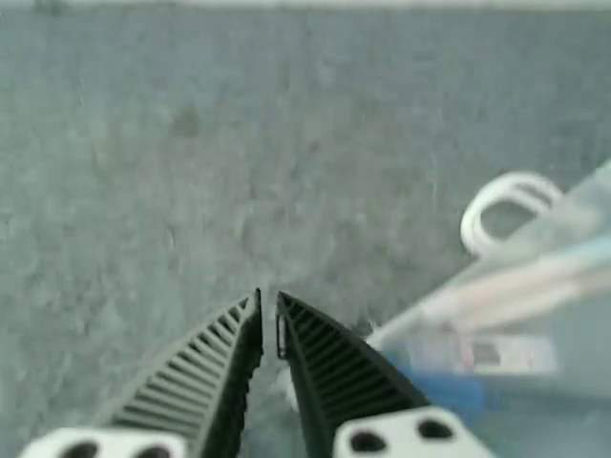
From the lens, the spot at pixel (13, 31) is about 35 centimeters away.
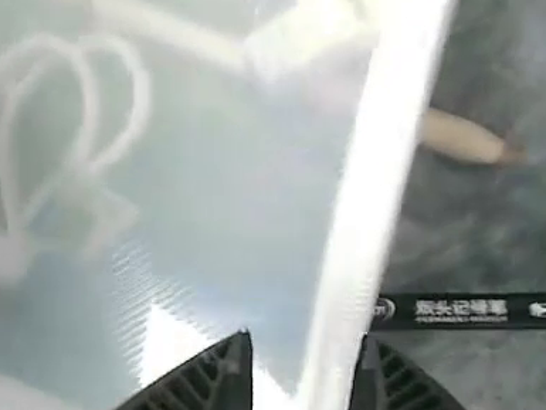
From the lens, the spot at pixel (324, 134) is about 19 centimeters away.
